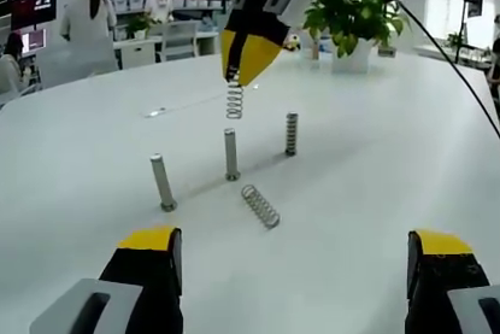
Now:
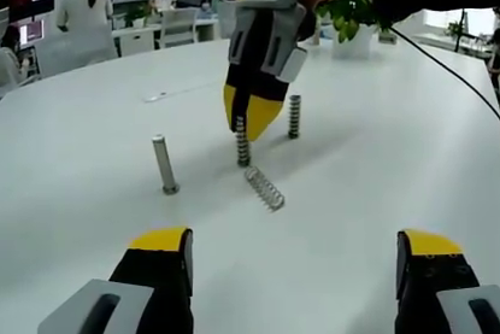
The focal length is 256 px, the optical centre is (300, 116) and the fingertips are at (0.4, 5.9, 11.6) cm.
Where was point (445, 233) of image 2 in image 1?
[455, 233]
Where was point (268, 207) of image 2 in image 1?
[264, 225]
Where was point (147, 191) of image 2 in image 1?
[145, 207]
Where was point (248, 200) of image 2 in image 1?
[245, 218]
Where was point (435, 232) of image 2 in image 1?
[446, 232]
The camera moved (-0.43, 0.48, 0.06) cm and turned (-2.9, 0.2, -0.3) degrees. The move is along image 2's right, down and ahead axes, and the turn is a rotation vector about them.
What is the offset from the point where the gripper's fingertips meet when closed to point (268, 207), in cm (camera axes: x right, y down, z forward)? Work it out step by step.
In image 1: (264, 225)
Lens distortion: small
With the camera's turn undone = (264, 225) rotated by (2.9, -0.2, 0.3) degrees = (263, 210)
Parallax in x = 263 - 268 = -5 px, too small to triangulate
Depth by eye ≈ 21.1 cm
Right of the camera ≈ -2.8 cm
Down from the camera ≈ 7.9 cm
Offset = (right, down, depth) - fingertips = (-2.8, 7.9, 21.1) - (0.4, 5.9, 11.6) = (-3.2, 2.0, 9.5) cm
Between the fingers? no
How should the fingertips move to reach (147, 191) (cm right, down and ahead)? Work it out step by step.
In image 1: (145, 207)
Lens distortion: too large to triangulate
Depth by eye ≈ 20.9 cm
Right of the camera ≈ -14.9 cm
Down from the camera ≈ 7.3 cm
Offset = (right, down, depth) - fingertips = (-14.9, 7.3, 20.9) - (0.4, 5.9, 11.6) = (-15.3, 1.4, 9.3) cm
Between the fingers? no
